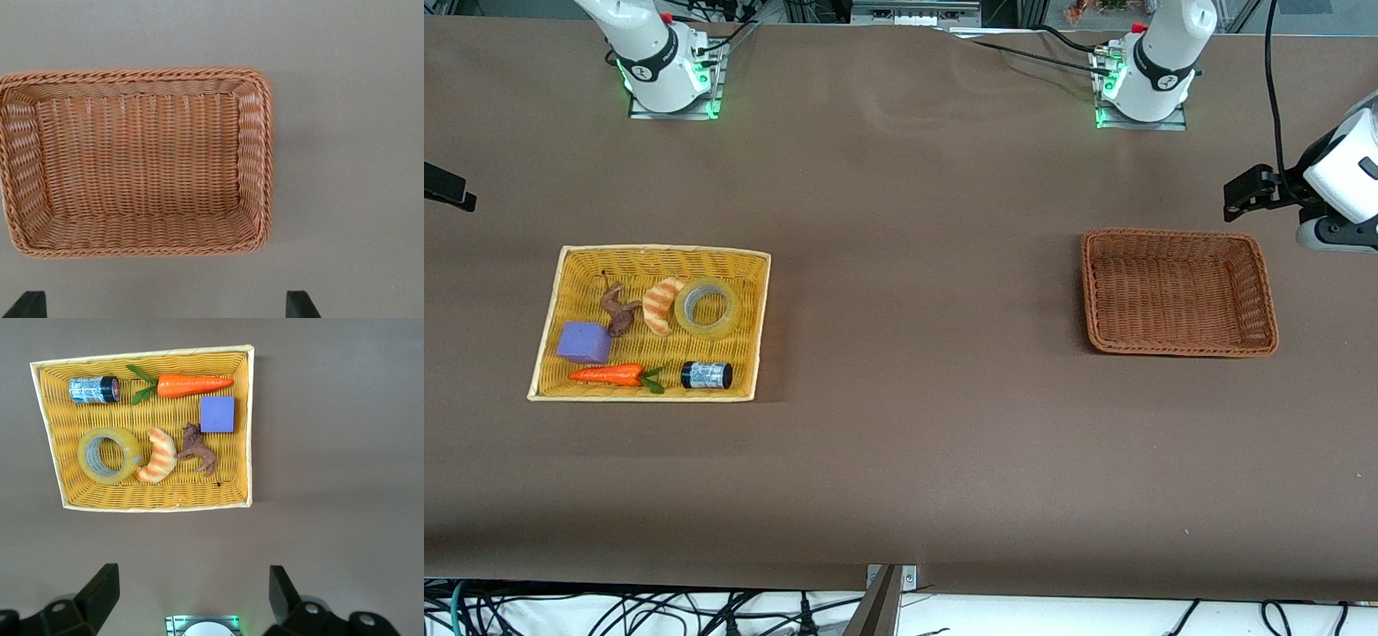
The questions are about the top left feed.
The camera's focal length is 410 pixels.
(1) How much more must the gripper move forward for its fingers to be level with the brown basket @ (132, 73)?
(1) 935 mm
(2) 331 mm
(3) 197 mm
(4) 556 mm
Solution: 2
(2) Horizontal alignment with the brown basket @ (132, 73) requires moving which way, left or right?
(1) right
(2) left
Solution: 2
